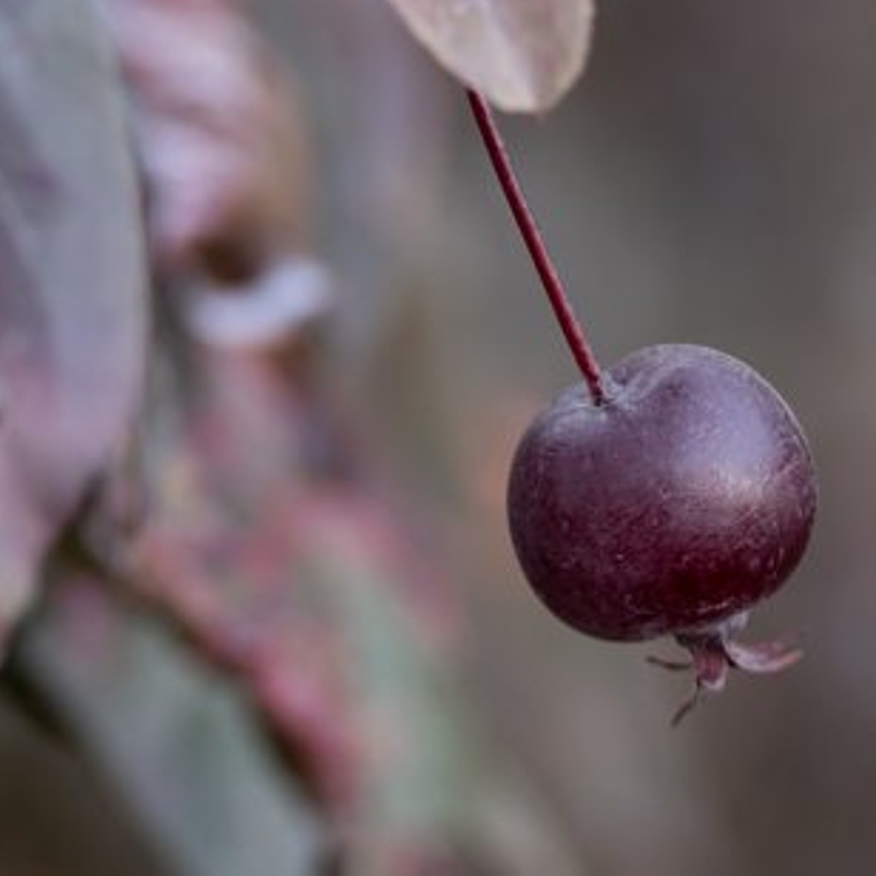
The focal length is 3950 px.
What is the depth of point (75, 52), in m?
0.261
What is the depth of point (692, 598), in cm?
25.1
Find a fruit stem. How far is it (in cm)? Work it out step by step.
Pixel: (536, 248)
Opposite edges: (467, 89), (601, 405)
Apparent size = sqrt((601 - 467)^2 + (405 - 89)^2) = 343 px
Physical size ≈ 2.2 cm
Distance = focal length * physical size / apparent size = 3950 * 2.2 / 343 = 25.3 cm
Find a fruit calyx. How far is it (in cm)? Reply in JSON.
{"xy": [723, 658], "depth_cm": 26.0}
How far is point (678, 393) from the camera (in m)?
0.256
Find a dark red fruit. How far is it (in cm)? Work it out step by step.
Pixel: (664, 501)
Opposite edges: (627, 638), (706, 351)
Apparent size = sqrt((706 - 627)^2 + (638 - 351)^2) = 298 px
Physical size ≈ 1.9 cm
Distance = focal length * physical size / apparent size = 3950 * 1.9 / 298 = 25.2 cm
